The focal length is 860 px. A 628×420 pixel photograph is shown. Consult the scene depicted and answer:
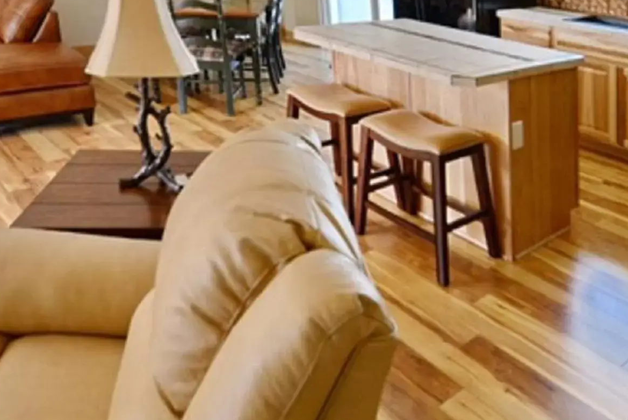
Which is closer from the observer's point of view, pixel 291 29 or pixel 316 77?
pixel 316 77

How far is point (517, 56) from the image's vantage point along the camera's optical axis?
11.8ft

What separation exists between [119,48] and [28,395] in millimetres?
1208

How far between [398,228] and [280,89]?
3217 mm

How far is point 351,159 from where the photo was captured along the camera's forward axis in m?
3.95

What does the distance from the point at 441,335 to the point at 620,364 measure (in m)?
0.60

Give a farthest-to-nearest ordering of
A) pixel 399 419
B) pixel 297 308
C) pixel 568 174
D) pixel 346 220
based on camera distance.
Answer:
pixel 568 174 > pixel 399 419 > pixel 346 220 > pixel 297 308

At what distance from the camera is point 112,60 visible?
265cm

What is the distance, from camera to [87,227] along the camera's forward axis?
8.62ft

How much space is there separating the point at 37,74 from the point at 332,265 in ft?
16.2

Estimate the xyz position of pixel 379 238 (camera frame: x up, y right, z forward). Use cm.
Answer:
(-13, 30, 396)

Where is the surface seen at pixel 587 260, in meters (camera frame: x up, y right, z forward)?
(-0.21, 1.15, 3.65)

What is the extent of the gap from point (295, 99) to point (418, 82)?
62 centimetres

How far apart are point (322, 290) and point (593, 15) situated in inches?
182

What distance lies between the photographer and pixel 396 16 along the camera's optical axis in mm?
6071

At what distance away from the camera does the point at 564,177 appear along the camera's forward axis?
3.83 metres

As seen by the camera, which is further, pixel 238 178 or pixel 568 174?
pixel 568 174

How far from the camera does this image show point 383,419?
8.55 feet

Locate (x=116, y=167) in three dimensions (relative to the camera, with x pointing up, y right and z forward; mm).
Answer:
(155, -721, 3154)

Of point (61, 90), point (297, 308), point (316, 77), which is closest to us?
point (297, 308)

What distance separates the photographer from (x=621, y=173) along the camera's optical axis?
472cm

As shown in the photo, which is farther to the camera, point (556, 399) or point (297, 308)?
point (556, 399)

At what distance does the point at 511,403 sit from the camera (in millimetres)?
2667
